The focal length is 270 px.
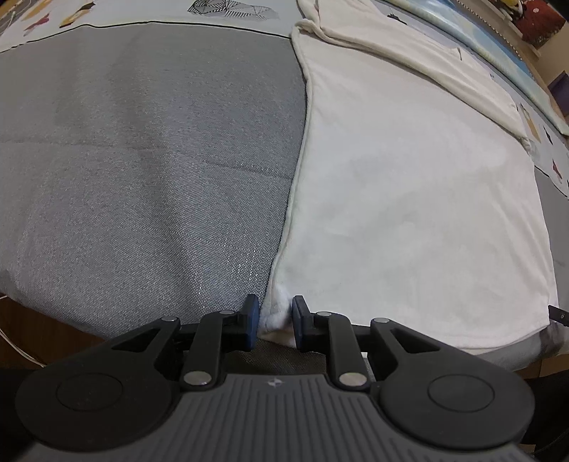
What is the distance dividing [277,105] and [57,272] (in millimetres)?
227

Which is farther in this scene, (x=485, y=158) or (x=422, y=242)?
(x=485, y=158)

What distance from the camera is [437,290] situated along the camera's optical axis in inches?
7.74

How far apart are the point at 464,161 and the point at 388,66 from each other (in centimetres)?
15.7

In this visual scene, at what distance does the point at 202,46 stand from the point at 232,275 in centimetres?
24.5

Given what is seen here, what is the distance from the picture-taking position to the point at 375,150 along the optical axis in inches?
8.76

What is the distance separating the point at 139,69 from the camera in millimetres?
201

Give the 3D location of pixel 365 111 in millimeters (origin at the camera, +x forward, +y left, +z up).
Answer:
(236, -89, 127)

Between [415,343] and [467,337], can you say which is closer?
[415,343]

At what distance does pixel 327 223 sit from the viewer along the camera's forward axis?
0.189 meters

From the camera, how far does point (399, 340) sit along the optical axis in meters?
0.084

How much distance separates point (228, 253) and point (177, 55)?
0.713ft

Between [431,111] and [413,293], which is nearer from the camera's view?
[413,293]

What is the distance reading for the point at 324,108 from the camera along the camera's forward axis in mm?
225

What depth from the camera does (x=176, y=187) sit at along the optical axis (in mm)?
177

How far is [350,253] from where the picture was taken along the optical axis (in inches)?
7.32

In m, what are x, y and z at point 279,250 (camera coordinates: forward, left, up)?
(0.176, -0.001, -0.009)

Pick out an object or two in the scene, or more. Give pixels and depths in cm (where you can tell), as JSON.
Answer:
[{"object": "printed sheet", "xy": [213, 10]}, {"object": "white garment", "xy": [409, 199], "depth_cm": 21.5}, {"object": "grey bed cover", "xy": [142, 160], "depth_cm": 17.7}]
